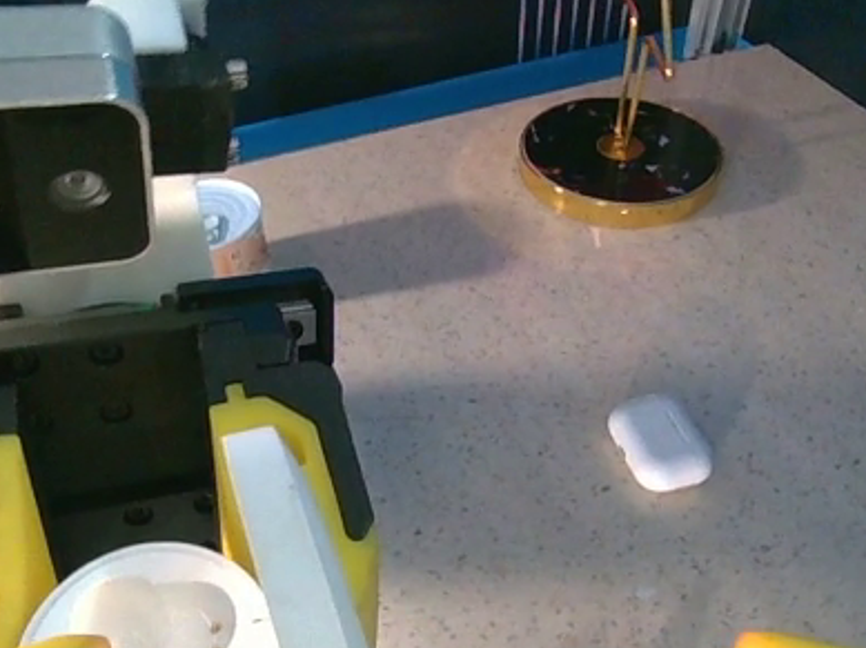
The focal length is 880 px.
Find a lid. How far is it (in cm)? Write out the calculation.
Pixel: (294, 553)
Edges: (280, 647), (359, 624)
Apparent size = √((359 - 280)² + (647 - 624)²) = 82 px
Actual size ≈ 1.1 cm
Distance = focal length × actual size / apparent size = 880 × 1.1 / 82 = 11.8 cm
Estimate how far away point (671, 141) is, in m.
0.68
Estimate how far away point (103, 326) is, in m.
0.18
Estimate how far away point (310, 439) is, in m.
0.17
